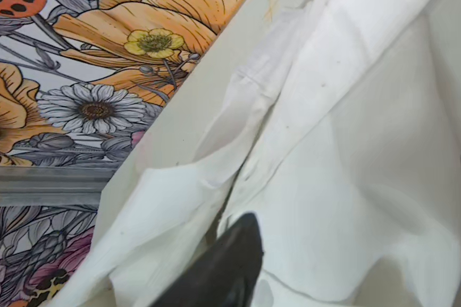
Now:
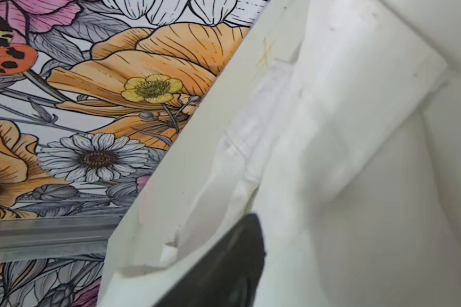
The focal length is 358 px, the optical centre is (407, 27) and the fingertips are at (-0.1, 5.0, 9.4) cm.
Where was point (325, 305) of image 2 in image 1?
[343, 178]
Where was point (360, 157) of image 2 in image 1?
[374, 52]
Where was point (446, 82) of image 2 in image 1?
out of view
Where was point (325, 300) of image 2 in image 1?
[343, 174]
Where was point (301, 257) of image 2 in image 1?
[322, 140]
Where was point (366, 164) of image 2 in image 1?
[379, 59]
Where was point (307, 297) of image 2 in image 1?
[327, 172]
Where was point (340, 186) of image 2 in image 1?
[356, 78]
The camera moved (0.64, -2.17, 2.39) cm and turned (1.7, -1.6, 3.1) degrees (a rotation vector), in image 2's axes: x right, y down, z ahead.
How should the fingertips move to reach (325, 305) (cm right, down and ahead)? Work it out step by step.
Match in image 1: (343, 178)
Lens distortion: small
Corrected for the turn = (343, 178) rotated by (-1.7, 1.6, -3.1) degrees = (361, 193)
Shift in y = 193 - 305 = -112 px
Pixels from centre = 193 - 27 = 166 px
Depth = (focal length × move down - pixels from centre × move ahead) / shift = (358 × (-2.17) - 166 × 2.39) / (-112) = (-776.86 - 396.74) / (-112) = -1173.6 / (-112) = 10.5 cm
Right of the camera ≈ -2.4 cm
Down from the camera ≈ 7.6 cm
Offset = (right, down, depth) - fingertips = (-2.4, 7.6, 10.5) - (-0.1, 5.0, 9.4) = (-2.3, 2.6, 1.1) cm
Would closing now pinch that exact spot? no
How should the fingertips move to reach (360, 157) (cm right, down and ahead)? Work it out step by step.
Match in image 1: (374, 52)
Lens distortion: small
Corrected for the turn = (374, 52) rotated by (-1.7, 1.6, -3.1) degrees = (386, 64)
Shift in y = 64 - 157 = -93 px
Pixels from centre = 64 - 27 = 37 px
Depth = (focal length × move down - pixels from centre × move ahead) / shift = (358 × (-2.17) - 37 × 2.39) / (-93) = (-776.86 - 88.43) / (-93) = -865.29 / (-93) = 9.3 cm
Right of the camera ≈ -1.2 cm
Down from the camera ≈ 3.1 cm
Offset = (right, down, depth) - fingertips = (-1.2, 3.1, 9.3) - (-0.1, 5.0, 9.4) = (-1.1, -1.9, -0.1) cm
Would closing now pinch that exact spot? maybe
